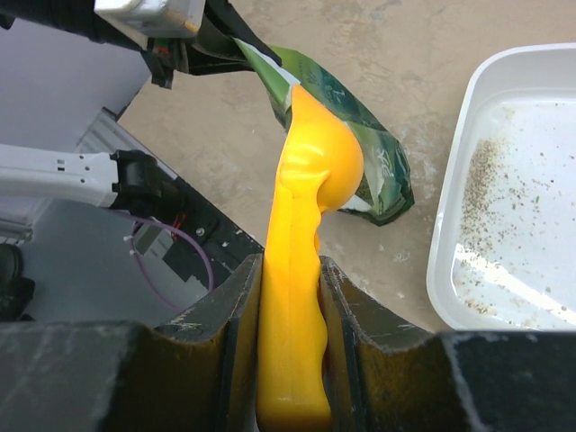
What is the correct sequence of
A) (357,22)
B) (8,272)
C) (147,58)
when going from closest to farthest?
(147,58), (357,22), (8,272)

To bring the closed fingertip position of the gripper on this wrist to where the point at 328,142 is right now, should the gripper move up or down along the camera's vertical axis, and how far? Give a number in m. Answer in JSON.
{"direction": "up", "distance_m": 0.057}

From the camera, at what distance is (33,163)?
41.5 cm

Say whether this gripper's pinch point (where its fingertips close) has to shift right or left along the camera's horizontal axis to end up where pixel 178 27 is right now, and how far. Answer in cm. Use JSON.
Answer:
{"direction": "left", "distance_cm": 5.7}

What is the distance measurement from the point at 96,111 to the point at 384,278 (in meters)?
0.665

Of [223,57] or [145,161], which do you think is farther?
[145,161]

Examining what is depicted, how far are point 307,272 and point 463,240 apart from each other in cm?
40.9

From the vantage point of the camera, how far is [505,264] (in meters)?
0.449

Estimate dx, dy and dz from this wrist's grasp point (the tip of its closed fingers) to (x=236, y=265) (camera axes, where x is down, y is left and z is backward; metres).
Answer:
(0.053, 0.093, -0.418)

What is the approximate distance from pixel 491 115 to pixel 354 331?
20.52 inches

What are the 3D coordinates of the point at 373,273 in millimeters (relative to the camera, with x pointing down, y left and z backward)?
(73, -110, -502)

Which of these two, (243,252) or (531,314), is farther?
(243,252)

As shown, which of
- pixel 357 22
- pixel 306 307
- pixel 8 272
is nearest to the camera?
pixel 306 307

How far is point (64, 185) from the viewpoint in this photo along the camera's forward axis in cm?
43.5

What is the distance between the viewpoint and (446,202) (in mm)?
413

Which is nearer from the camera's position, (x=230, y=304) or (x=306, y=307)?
(x=230, y=304)

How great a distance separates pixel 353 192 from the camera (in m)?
0.192

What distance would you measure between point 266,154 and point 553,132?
41.2cm

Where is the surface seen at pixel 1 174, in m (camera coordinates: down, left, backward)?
(-0.053, 0.328, -0.390)

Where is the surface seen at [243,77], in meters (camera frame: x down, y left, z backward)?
(-0.263, 0.095, -0.646)

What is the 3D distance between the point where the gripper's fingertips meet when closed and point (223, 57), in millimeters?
187

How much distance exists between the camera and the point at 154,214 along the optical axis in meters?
0.550

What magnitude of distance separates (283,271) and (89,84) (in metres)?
0.746

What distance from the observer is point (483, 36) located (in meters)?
0.521

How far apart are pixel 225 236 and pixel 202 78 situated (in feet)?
1.046

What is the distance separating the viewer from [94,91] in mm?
702

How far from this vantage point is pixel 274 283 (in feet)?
0.397
